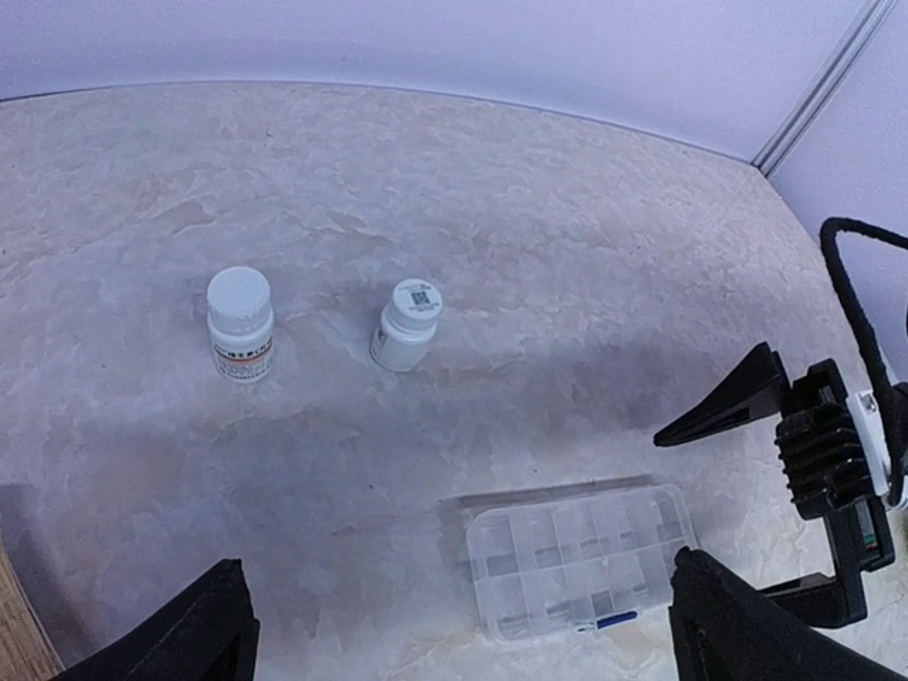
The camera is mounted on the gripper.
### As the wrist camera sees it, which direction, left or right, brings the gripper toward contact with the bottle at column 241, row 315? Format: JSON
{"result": "left"}

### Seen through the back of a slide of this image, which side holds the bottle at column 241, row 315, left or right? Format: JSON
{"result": "right"}

